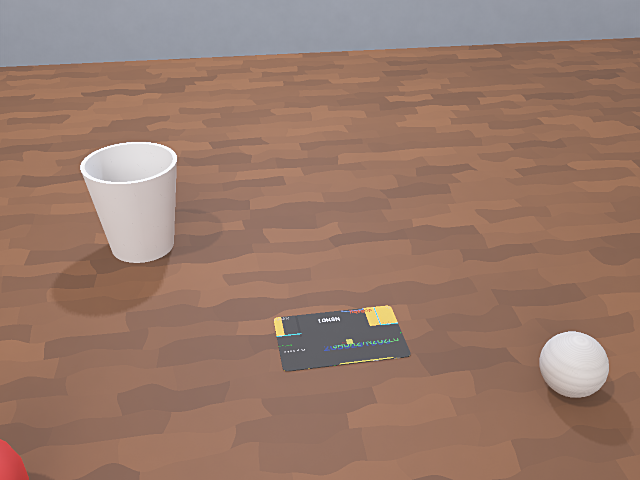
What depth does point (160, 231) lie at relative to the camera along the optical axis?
514 millimetres

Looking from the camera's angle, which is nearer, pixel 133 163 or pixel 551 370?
pixel 551 370

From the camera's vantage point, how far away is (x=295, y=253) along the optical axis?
0.536 metres

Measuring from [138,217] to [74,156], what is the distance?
0.761ft

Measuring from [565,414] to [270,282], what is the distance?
0.743 ft

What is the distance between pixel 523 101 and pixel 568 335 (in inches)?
19.49

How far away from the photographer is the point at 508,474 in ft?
1.178

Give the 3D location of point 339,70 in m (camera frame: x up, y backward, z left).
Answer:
(0.236, -0.914, -0.027)

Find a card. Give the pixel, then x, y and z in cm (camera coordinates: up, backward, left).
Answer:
(339, 338), at (-6.7, -44.9, -1.3)

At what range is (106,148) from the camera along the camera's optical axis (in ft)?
1.708

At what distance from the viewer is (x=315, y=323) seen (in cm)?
46.2

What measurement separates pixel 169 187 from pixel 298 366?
175 millimetres

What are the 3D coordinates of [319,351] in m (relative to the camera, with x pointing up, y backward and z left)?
(-0.074, -0.438, 0.000)

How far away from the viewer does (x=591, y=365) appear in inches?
15.10

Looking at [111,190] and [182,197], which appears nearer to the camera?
[111,190]

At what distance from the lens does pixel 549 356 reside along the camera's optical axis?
395 mm

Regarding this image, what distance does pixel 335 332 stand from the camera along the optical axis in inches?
17.88

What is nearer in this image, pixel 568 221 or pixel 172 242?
pixel 172 242
